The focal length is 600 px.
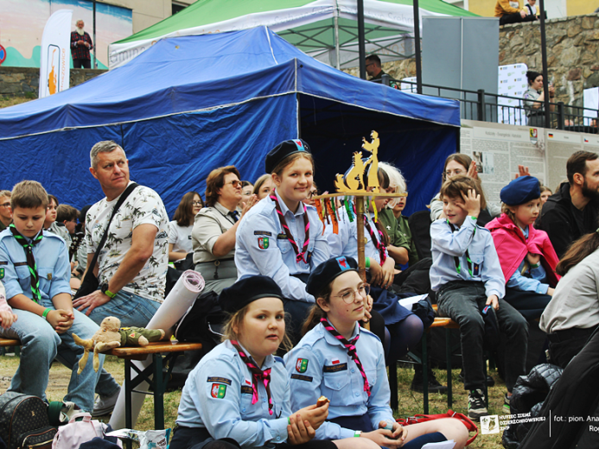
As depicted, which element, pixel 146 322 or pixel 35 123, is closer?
pixel 146 322

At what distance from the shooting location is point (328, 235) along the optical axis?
3676 mm

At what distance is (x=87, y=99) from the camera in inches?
314

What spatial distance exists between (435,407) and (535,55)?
1419 centimetres

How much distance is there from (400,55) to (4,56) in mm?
15191

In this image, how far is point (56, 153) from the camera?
8276 mm

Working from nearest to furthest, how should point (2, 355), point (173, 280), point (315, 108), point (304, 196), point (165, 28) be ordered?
1. point (304, 196)
2. point (173, 280)
3. point (2, 355)
4. point (315, 108)
5. point (165, 28)

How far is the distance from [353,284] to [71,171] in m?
6.37

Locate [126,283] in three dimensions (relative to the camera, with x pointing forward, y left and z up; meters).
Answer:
(3.92, 1.12, -0.38)

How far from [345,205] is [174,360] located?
4.45 feet

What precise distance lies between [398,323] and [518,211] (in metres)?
1.64

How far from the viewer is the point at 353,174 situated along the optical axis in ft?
9.77

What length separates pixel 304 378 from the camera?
285 centimetres

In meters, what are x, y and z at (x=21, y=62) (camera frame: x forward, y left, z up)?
(22.66, 10.41, 6.06)

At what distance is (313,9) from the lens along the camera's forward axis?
32.8ft

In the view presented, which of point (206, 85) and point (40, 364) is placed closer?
point (40, 364)

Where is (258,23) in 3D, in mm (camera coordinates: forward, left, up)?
(10087, 679, 3362)

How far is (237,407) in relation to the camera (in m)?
2.42

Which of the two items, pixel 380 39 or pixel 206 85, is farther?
pixel 380 39

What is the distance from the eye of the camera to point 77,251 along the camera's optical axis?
631 cm

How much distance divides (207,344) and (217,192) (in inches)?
66.4

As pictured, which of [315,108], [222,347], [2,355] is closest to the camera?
[222,347]

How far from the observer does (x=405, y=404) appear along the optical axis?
14.1ft
